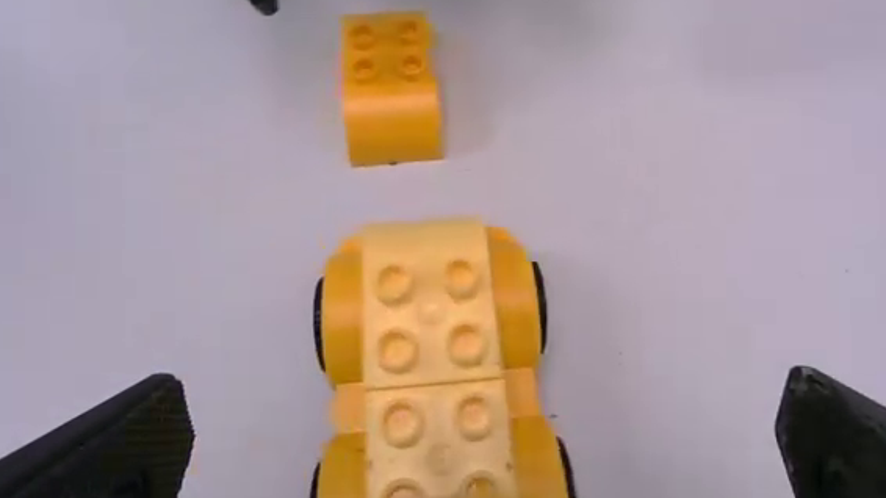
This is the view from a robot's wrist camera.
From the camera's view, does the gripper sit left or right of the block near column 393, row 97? Right.
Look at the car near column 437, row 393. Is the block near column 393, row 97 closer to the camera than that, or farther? Farther.
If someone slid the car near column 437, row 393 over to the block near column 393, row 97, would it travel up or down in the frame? Up.
